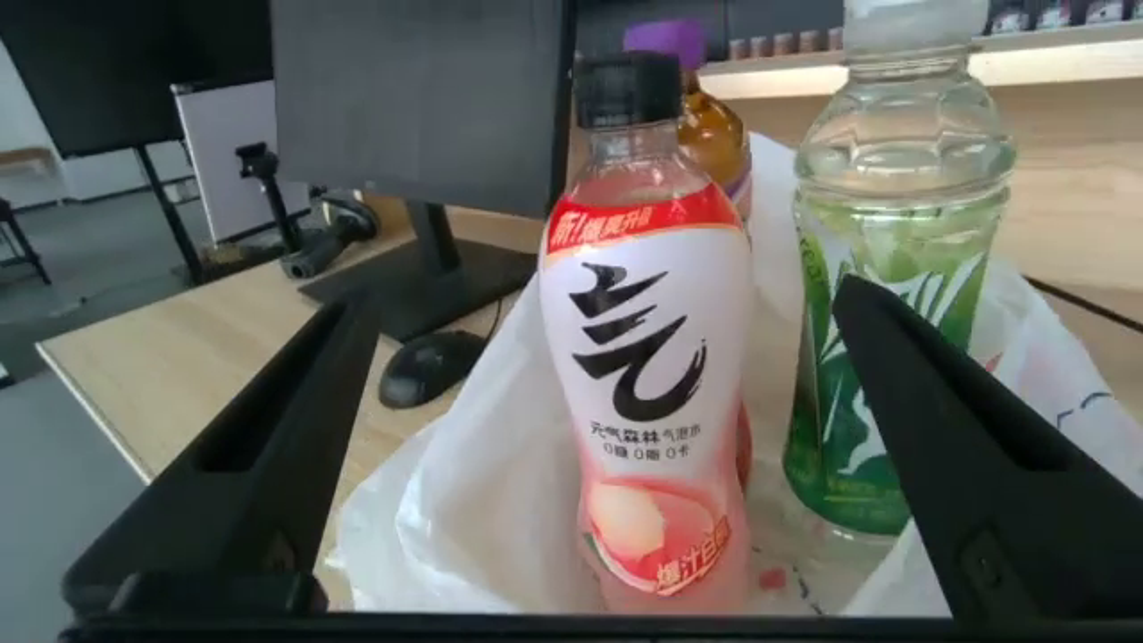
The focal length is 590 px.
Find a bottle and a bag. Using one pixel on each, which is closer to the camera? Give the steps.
Bottle: at (906, 154), depth ≈ 17.2 cm
Bag: at (458, 517), depth ≈ 24.1 cm
Comparison: 17.2 < 24.1
Answer: bottle
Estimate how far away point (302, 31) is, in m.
0.603
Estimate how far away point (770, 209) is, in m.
0.302
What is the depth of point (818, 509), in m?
0.253
